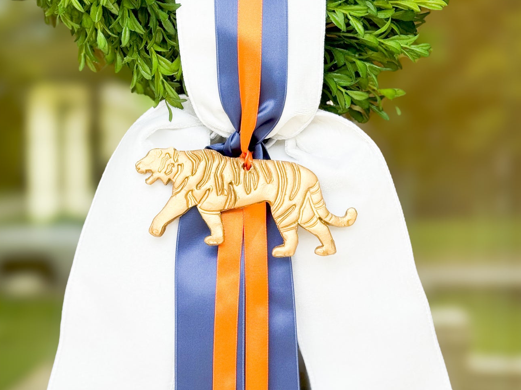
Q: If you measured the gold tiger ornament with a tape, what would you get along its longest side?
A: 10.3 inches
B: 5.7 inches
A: B
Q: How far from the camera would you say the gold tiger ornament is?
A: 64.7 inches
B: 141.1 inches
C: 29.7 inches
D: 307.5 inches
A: C
